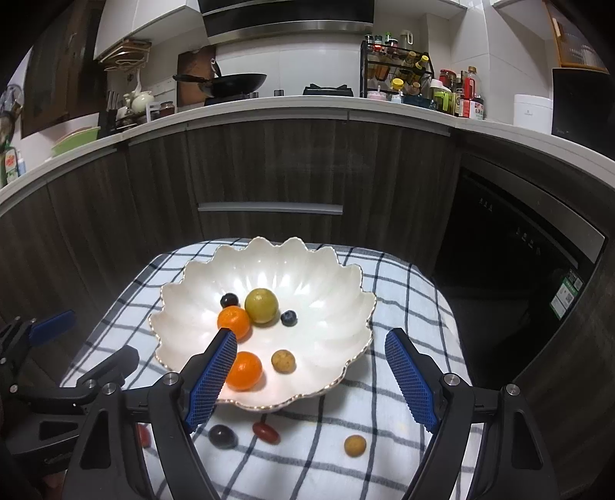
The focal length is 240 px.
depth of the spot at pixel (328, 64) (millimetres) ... 904
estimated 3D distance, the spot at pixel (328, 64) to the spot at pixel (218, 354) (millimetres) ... 1362
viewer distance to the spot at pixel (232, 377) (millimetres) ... 217
